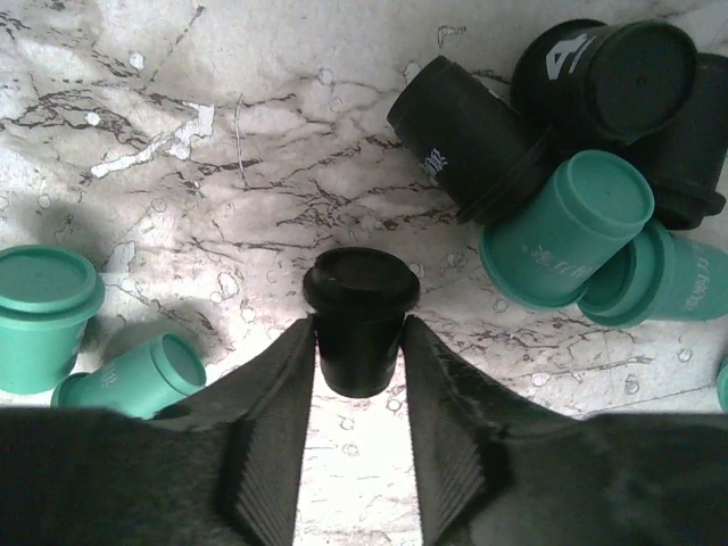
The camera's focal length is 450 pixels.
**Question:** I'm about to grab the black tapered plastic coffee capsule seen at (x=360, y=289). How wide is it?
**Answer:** approx. 2.9 cm

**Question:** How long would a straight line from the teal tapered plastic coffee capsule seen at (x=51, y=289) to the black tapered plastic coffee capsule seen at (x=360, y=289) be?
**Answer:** approx. 9.5 cm

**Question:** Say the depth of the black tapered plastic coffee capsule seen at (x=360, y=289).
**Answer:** approx. 12.7 cm

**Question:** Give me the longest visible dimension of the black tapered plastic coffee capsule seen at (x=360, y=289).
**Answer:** approx. 4.8 cm

